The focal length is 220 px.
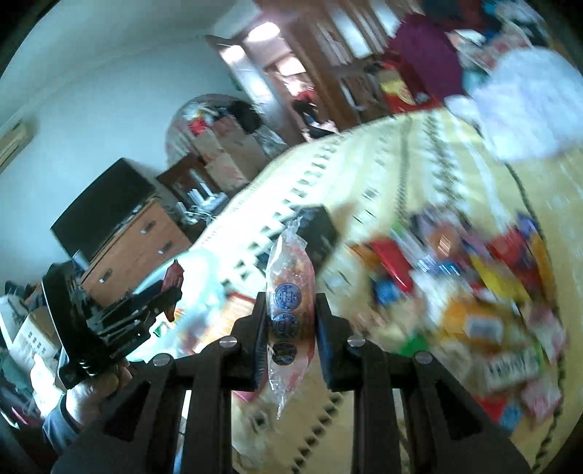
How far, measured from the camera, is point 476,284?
0.703ft

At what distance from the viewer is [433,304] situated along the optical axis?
259 mm

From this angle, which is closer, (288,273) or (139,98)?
(288,273)

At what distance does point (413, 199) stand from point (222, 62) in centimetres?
292.2

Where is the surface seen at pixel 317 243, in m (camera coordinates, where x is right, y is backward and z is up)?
(0.058, -0.480, -0.003)

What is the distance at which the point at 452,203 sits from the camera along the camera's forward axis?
1.326 feet

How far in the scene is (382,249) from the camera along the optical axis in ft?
1.19

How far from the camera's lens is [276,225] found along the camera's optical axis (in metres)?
0.71

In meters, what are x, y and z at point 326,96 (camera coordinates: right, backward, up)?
(0.335, -1.753, 1.365)

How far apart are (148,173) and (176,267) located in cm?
176.8

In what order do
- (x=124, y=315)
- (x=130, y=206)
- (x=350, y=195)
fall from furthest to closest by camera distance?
(x=130, y=206), (x=350, y=195), (x=124, y=315)

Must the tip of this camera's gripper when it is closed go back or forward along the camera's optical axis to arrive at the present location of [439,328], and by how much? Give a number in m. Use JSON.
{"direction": "forward", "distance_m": 0.106}

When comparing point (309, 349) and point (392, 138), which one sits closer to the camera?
point (309, 349)

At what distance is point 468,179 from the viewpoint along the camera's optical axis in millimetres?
418

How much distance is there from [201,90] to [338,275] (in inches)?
97.79

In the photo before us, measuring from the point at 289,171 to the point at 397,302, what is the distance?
35.30 inches

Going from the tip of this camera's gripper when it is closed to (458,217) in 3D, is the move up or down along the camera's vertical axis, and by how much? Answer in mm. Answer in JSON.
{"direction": "up", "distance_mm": 85}

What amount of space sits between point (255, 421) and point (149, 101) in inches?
93.87

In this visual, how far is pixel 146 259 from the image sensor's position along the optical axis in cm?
121.4

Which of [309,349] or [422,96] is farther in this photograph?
[422,96]

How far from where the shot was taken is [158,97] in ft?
5.06

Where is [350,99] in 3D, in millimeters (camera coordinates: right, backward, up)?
(527, -1625, 1256)

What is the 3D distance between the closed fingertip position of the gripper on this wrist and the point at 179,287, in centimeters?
18.7

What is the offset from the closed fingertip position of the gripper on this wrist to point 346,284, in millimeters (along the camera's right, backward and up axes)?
(105, -278, -43)

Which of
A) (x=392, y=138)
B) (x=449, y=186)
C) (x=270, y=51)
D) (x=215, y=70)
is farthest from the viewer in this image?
(x=270, y=51)

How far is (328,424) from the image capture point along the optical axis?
8.86 inches

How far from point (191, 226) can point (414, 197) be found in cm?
148.3
